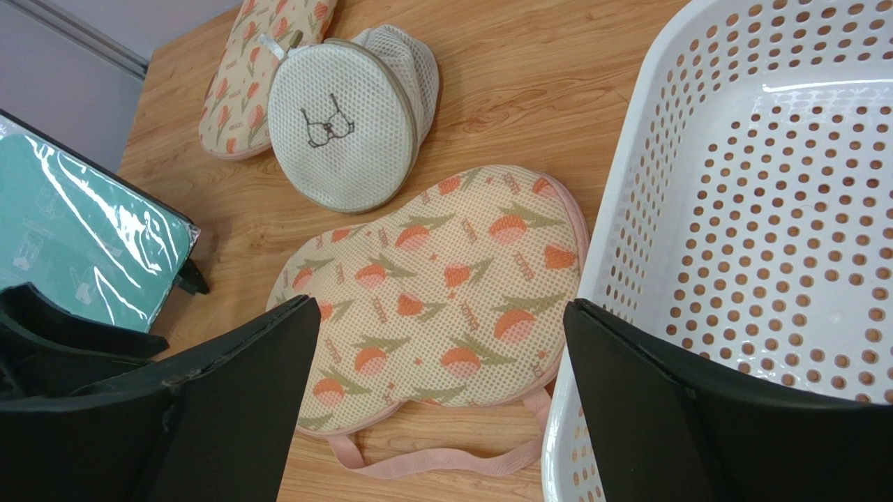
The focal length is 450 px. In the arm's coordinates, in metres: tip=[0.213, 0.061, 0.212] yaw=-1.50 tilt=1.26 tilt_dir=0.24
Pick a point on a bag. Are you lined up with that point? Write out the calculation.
Bag: pixel (354, 88)
Spot straight below the gripper: (577, 355)
Gap right in the picture ≈ -0.148 m
Gap up in the picture ≈ 0.228 m
Picture right, in the arm's axes = (cos(yaw), sin(yaw)) = (cos(-1.50), sin(-1.50)) = (0.071, -0.997)
Picture up, in the arm's axes = (-sin(yaw), cos(yaw)) = (0.997, 0.071)
Move = gap right · picture right + gap up · picture up = -0.148 · (0.071, -0.997) + 0.228 · (0.997, 0.071) = (0.217, 0.164) m
Target = tip + move = (0.213, 0.061) + (0.217, 0.164) = (0.430, 0.225) m
Length of the move = √(0.217² + 0.164²) = 0.272 m
Lined up (within 0.02 m)? 0.272 ≥ 0.02, so no
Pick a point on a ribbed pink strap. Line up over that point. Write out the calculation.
Ribbed pink strap: pixel (432, 459)
Spot straight below the gripper: (577, 355)
Gap right in the picture ≈ -0.118 m
Gap up in the picture ≈ -0.073 m
Picture right, in the arm's axes = (cos(yaw), sin(yaw)) = (cos(-1.50), sin(-1.50)) = (0.071, -0.997)
Picture up, in the arm's axes = (-sin(yaw), cos(yaw)) = (0.997, 0.071)
Move = gap right · picture right + gap up · picture up = -0.118 · (0.071, -0.997) + (-0.073) · (0.997, 0.071) = (-0.081, 0.112) m
Target = tip + move = (0.213, 0.061) + (-0.081, 0.112) = (0.132, 0.173) m
Length of the move = √((-0.081)² + 0.112²) = 0.138 m
Lined up to begin with (within 0.02 m)? 0.138 ≥ 0.02, so no
